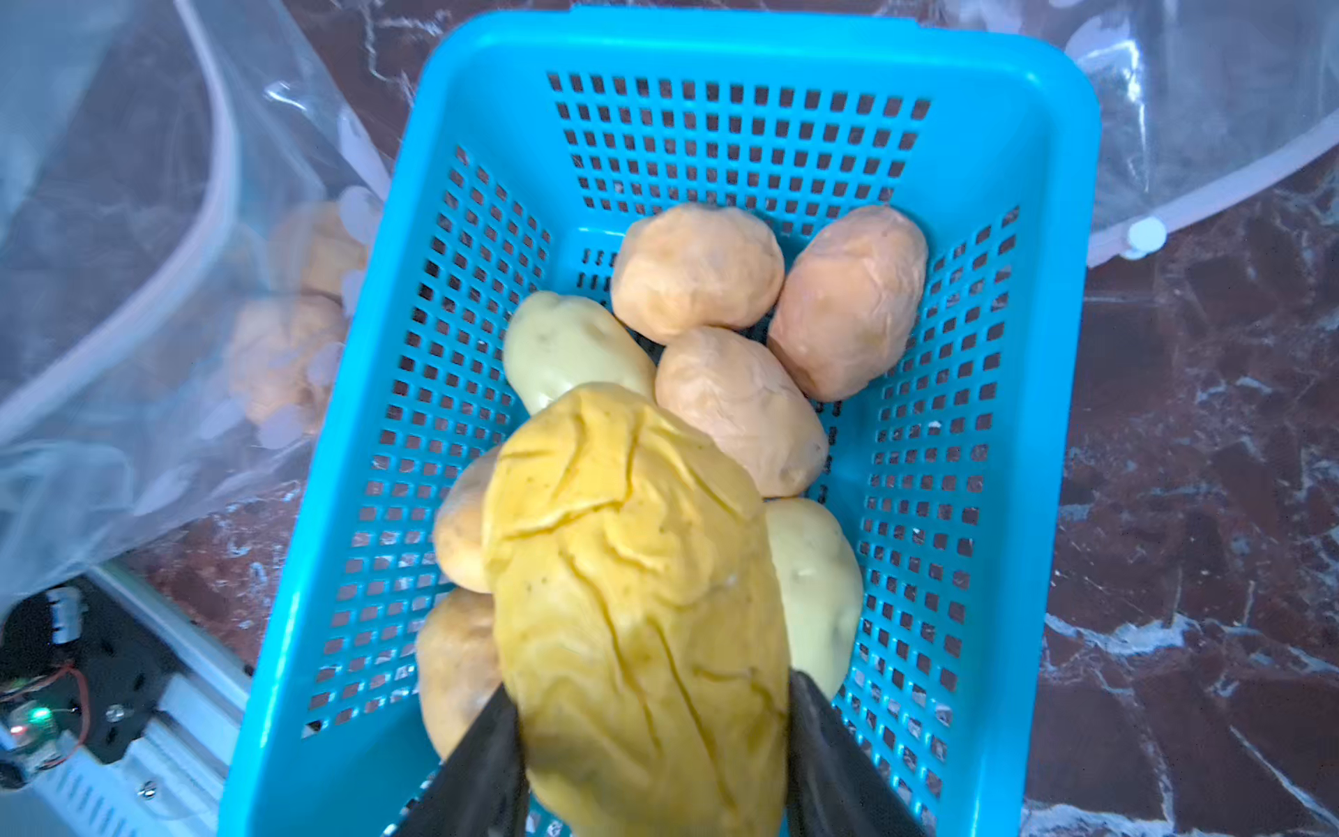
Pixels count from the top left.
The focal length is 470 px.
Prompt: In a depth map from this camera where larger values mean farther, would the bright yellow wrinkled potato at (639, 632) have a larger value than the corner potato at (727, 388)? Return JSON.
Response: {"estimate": "no"}

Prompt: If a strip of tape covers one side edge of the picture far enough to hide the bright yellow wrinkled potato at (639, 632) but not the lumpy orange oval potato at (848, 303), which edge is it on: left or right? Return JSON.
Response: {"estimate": "left"}

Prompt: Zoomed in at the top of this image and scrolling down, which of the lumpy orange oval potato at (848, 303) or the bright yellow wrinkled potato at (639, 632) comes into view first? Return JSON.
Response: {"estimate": "the lumpy orange oval potato"}

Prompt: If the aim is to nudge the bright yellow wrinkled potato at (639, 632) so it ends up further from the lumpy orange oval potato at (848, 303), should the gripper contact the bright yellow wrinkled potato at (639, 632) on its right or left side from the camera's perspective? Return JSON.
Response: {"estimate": "right"}

